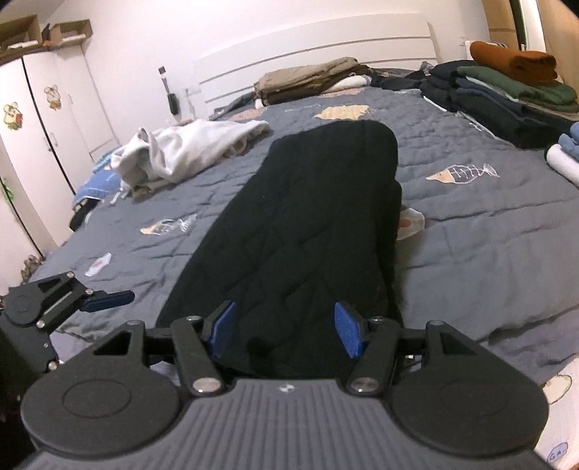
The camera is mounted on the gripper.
Query: how far away is the crumpled white garment at (x=188, y=148) from the black quilted garment at (x=308, y=224)
(in cm) Round it.
Result: 57
Query: farther from camera: pixel (x=316, y=96) or pixel (x=470, y=99)?
Result: pixel (x=316, y=96)
Query: Depth of the grey bed quilt at (x=489, y=235) from the viewer (cm)? Round it.
Result: 24
Query: Can you tell how far the crumpled white garment at (x=188, y=148) is from the camera (cm)? Round it.
Result: 66
Query: which one closer to camera, pixel (x=91, y=432) or the black quilted garment at (x=308, y=224)?
Result: pixel (x=91, y=432)
Query: please estimate depth for pixel (x=96, y=97)
(in cm) Round it.
Result: 178
Query: Which has more distance from the camera: pixel (x=134, y=73) or pixel (x=359, y=213)?
Result: pixel (x=134, y=73)
